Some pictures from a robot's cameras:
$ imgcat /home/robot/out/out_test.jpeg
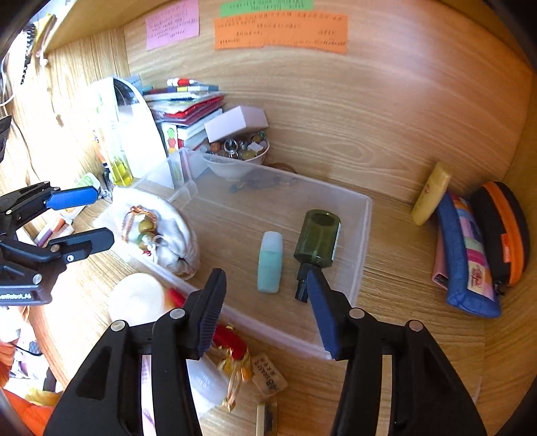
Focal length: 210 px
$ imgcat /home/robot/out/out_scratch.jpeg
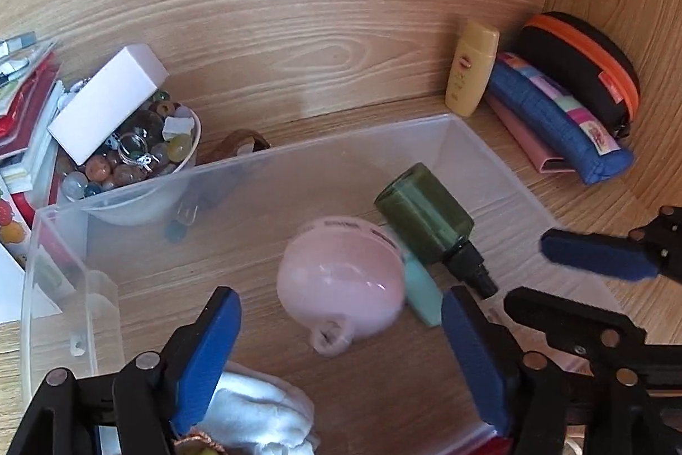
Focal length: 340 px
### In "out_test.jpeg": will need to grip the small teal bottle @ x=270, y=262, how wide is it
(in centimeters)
2.5

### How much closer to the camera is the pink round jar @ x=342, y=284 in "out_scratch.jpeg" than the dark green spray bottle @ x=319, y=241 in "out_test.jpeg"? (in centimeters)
6.4

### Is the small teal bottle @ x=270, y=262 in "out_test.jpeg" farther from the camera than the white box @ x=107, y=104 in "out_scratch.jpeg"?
yes

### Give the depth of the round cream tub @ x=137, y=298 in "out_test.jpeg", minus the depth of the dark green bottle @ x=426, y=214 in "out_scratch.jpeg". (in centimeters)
-6.4

